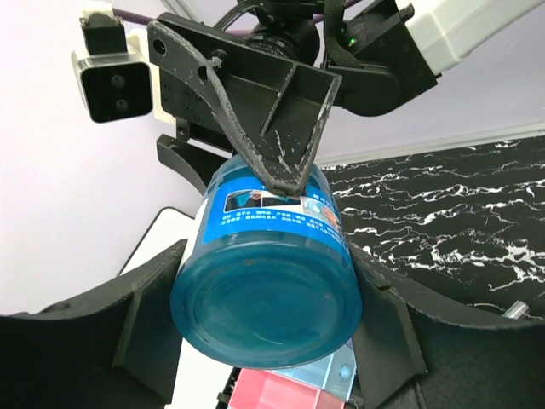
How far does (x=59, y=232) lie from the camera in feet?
1.988

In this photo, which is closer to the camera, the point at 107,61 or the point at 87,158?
the point at 107,61

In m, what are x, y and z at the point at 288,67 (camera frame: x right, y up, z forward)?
(0.007, 0.071, 0.167)

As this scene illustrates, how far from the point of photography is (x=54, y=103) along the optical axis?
605 millimetres

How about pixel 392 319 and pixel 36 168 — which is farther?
pixel 36 168

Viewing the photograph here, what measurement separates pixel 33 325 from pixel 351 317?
0.290 feet

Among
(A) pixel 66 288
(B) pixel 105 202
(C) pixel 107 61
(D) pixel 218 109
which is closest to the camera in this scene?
(D) pixel 218 109

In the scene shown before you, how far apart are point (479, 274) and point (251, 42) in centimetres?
49.4

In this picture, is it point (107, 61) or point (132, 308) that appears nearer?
point (132, 308)

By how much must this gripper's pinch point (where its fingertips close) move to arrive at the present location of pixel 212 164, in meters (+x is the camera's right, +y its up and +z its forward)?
(-0.035, 0.045, 0.053)

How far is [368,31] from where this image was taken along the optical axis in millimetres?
236

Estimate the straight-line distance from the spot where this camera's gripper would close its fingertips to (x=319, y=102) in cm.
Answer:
8.0

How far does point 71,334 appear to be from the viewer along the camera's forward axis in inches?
2.38

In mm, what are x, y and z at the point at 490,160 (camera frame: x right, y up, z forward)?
(409, 89, 620)

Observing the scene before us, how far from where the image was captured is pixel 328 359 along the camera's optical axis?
1.872 feet

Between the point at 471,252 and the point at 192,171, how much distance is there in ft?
1.673

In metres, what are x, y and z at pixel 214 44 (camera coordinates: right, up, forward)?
(-0.032, 0.087, 0.175)

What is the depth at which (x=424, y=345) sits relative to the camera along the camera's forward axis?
3.00 inches

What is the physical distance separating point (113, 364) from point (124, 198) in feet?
2.224

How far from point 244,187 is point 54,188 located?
61.9cm

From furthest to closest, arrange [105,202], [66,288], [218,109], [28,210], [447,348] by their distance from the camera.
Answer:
[105,202] → [66,288] → [28,210] → [218,109] → [447,348]

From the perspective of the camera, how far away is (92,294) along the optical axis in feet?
0.286

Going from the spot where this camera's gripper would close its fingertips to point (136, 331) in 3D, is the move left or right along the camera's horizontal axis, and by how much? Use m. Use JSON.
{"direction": "left", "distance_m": 0.035}

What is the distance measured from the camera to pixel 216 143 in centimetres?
20.6

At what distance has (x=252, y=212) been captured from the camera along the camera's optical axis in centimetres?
10.8

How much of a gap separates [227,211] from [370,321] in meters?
0.063

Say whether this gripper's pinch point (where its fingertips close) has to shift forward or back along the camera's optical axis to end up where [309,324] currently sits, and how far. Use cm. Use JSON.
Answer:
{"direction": "back", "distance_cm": 3.8}
